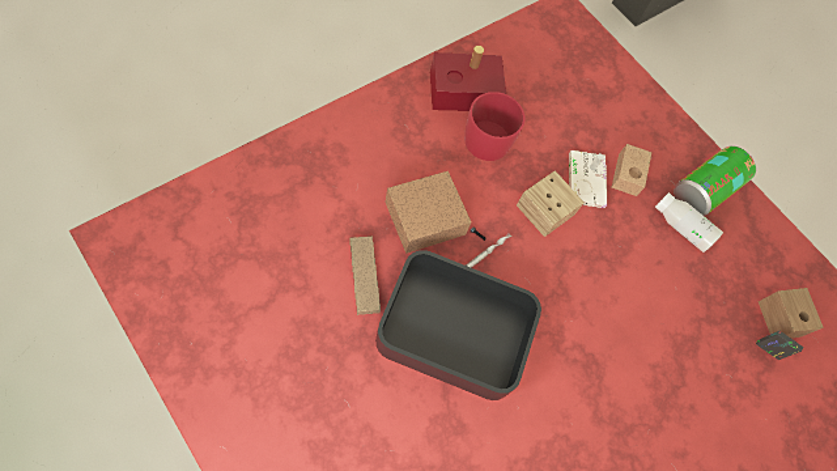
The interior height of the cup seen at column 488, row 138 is 0.068 m.
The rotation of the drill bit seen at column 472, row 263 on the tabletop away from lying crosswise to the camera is 40 deg.
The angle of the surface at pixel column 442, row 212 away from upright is 90 deg.
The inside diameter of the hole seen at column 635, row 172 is 0.021 m.
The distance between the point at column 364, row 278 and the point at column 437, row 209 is 0.144 m.
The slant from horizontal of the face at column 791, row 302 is 1 deg.
